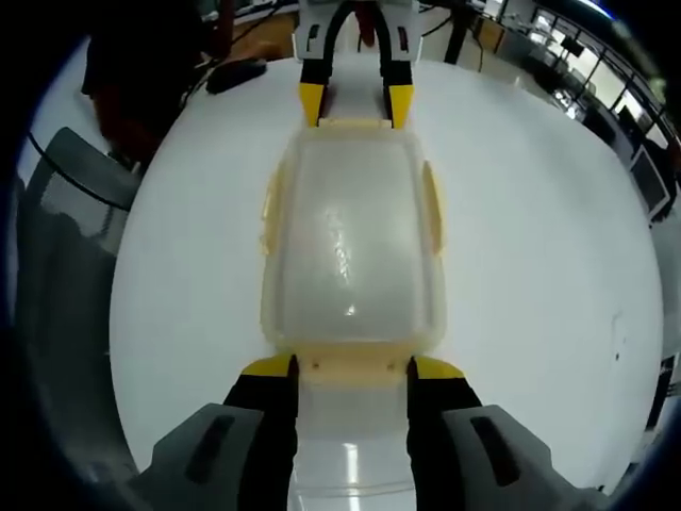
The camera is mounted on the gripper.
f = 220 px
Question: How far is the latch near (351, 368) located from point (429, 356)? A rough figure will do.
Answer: Approximately 5 cm.

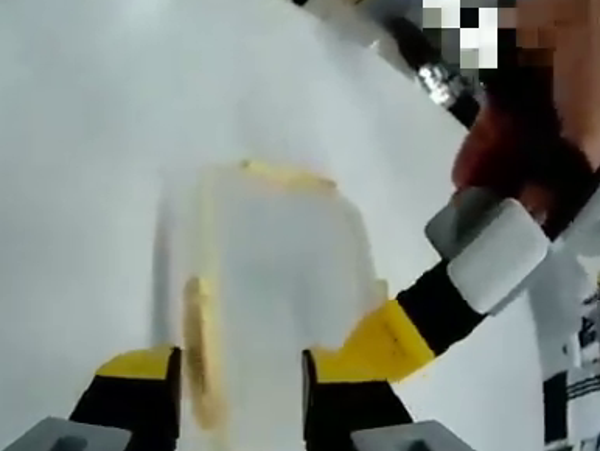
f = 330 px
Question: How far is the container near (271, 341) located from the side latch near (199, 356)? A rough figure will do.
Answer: Approximately 5 cm.

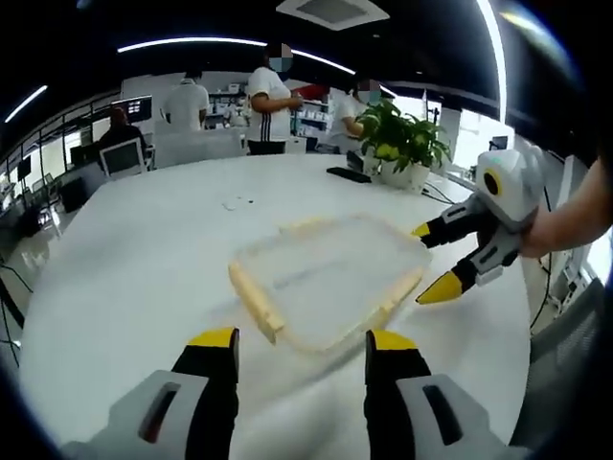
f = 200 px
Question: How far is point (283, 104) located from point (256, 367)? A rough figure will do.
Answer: Approximately 136 cm.

